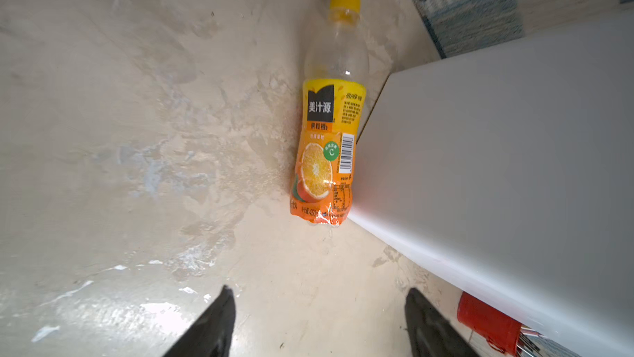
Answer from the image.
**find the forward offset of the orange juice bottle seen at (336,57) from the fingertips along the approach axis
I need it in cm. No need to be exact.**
17

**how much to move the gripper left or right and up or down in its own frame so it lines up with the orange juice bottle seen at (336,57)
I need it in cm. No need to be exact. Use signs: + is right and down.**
+2, -8

